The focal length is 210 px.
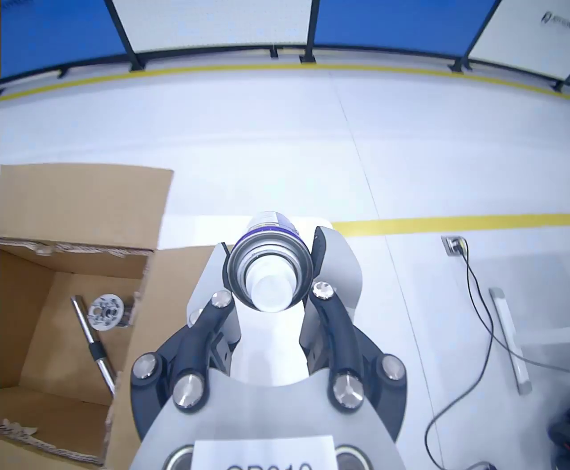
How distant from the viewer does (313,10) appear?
1502mm

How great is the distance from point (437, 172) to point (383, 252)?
2.497 feet

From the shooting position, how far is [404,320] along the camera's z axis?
934 millimetres

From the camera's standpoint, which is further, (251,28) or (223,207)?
(251,28)

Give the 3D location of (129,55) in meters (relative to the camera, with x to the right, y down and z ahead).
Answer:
(-1.223, -1.525, 1.635)

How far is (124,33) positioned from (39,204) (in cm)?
215.3

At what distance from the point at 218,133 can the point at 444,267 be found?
1.533 metres

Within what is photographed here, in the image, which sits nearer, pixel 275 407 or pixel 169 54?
pixel 275 407

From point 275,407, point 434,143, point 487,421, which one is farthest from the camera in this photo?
point 434,143

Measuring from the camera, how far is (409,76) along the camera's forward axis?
1.789 m

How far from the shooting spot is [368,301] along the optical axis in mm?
962

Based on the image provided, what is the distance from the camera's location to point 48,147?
135.4 cm

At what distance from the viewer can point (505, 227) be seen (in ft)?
3.883

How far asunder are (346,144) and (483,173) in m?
0.951

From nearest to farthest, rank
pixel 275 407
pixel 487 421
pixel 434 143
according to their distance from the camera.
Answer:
pixel 275 407
pixel 487 421
pixel 434 143

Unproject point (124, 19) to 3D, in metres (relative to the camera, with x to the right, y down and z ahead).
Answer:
(-1.141, -1.653, 1.414)

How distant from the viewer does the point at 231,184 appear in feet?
4.065

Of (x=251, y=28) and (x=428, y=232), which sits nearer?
(x=428, y=232)

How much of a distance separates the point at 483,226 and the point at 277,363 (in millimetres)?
1470

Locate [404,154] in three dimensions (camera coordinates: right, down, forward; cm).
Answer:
(84.2, -56.2, 138.7)

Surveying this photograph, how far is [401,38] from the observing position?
1682 millimetres

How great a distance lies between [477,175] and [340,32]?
61.23 inches

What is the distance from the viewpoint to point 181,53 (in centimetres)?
169.7
